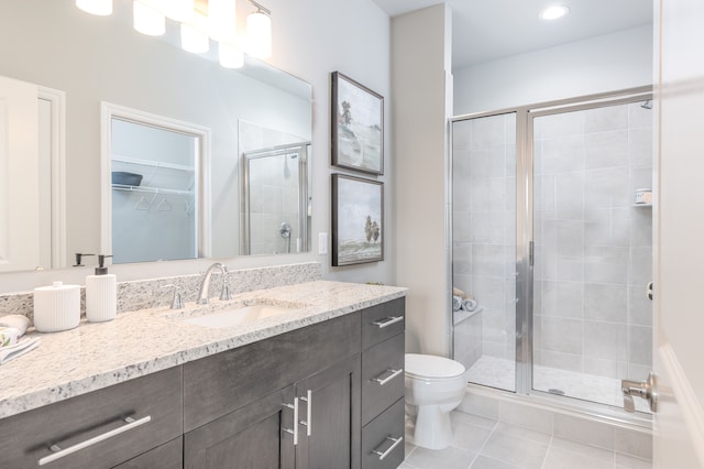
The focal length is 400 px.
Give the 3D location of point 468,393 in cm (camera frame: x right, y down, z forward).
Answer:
(75, 103, 256)

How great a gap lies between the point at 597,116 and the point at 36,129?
299 centimetres

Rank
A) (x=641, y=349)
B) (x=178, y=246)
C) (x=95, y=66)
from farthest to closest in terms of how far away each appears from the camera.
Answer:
(x=641, y=349) → (x=178, y=246) → (x=95, y=66)

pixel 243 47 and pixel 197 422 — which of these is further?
pixel 243 47

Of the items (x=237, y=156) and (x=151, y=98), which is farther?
(x=237, y=156)

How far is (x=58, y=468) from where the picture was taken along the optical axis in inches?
27.2

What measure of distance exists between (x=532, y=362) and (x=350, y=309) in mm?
1714

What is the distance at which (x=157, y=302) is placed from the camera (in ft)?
4.48

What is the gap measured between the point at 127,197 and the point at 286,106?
0.90m

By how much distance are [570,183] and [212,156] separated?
8.05ft

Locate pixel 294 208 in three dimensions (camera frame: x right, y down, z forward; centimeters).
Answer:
(-29, -13, 199)

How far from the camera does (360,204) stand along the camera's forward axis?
7.98 ft

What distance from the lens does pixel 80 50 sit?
47.0 inches

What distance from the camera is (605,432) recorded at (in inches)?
84.4

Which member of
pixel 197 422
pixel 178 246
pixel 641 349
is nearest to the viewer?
pixel 197 422

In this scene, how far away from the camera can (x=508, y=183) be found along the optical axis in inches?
106

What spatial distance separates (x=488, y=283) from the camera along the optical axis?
2844mm

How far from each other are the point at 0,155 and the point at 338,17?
1.85 m

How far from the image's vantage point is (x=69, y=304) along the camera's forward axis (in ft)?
3.43

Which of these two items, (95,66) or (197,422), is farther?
(95,66)

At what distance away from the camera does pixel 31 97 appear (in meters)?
1.09

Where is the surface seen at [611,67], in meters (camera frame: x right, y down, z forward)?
(1.93, -1.24, 2.96)

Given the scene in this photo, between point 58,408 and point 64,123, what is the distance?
847 mm
